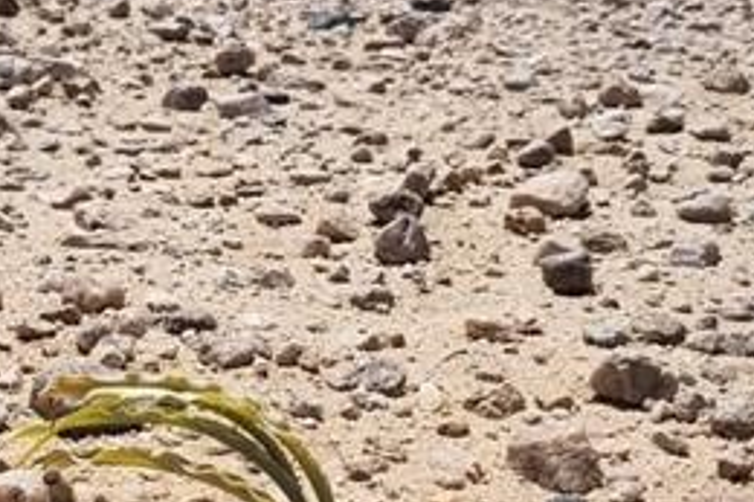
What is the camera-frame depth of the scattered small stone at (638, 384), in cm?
157.9
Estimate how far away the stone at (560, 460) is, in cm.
102.6
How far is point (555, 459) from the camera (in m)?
1.009
